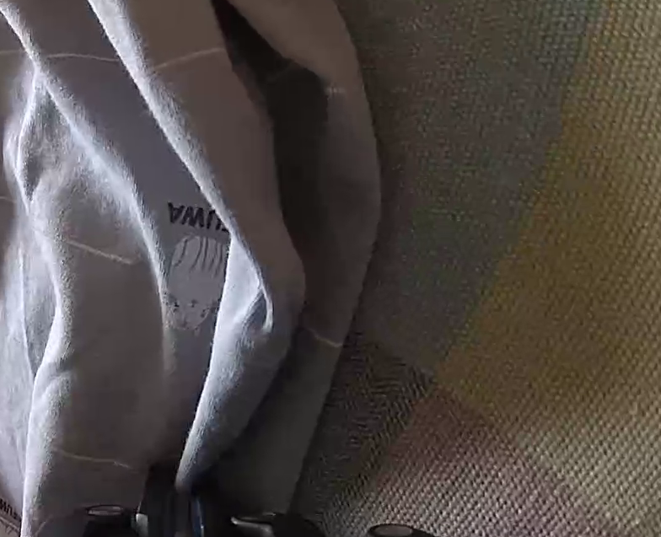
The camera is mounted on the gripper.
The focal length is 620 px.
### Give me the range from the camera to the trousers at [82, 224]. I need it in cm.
13.3 cm

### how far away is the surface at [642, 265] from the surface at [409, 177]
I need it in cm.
4.2 cm

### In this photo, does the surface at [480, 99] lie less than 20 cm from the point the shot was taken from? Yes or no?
yes

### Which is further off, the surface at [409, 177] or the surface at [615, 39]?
the surface at [409, 177]

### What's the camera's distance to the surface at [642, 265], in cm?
8.8 cm

